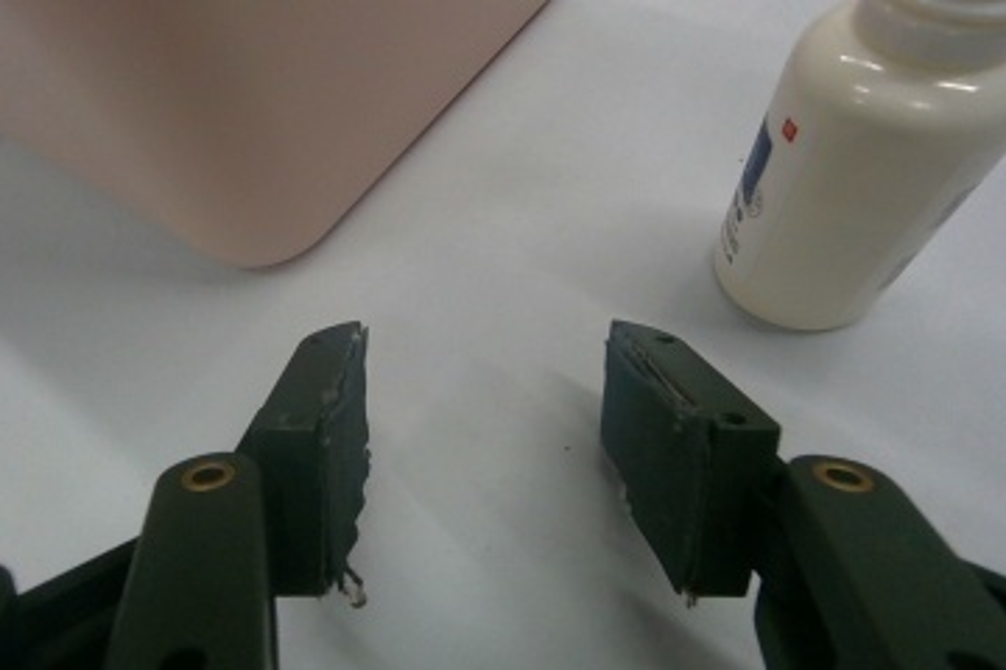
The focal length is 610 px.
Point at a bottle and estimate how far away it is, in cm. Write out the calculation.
Location: (859, 166)
Edges: (785, 67), (950, 213)
Span in the image = √((950 − 785)² + (213 − 67)²) = 220 px
Actual span ≈ 3.3 cm
Distance from the camera = focal length × actual span / span in the image = 610 × 3.3 / 220 = 9.2 cm
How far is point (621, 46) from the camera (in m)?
0.168
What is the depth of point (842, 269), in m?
0.102
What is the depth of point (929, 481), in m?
0.101
